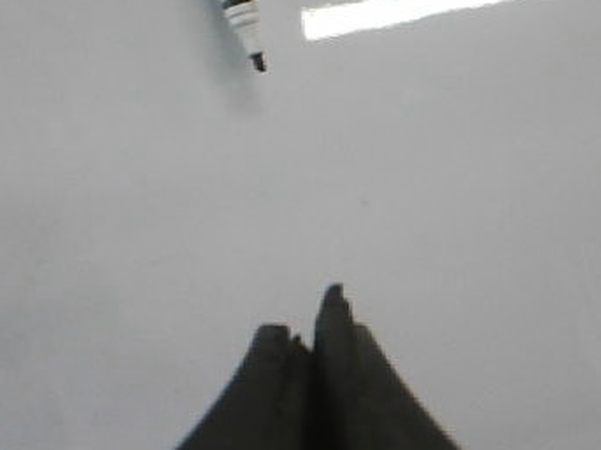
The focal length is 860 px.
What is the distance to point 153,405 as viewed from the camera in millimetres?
424

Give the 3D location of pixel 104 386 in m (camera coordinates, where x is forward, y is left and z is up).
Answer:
(0.422, 0.095, -0.078)

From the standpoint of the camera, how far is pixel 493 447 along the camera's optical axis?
43.3 cm

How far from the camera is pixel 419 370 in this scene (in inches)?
16.77

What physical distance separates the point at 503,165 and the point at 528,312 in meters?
0.074

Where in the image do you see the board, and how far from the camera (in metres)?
[596,265], 0.421 metres

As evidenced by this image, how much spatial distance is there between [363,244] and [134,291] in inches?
4.44

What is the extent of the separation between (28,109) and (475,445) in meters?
0.271

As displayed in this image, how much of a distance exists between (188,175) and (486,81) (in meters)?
0.149

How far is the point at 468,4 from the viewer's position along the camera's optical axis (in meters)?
0.401

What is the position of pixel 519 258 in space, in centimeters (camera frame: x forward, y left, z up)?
(41.9, -10.7, -1.6)

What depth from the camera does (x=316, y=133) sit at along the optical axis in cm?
40.8

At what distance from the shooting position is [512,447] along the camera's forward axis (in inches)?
17.05

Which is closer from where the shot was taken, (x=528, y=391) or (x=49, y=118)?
(x=49, y=118)

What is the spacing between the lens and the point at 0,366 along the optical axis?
0.419 m

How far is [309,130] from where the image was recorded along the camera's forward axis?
1.336ft
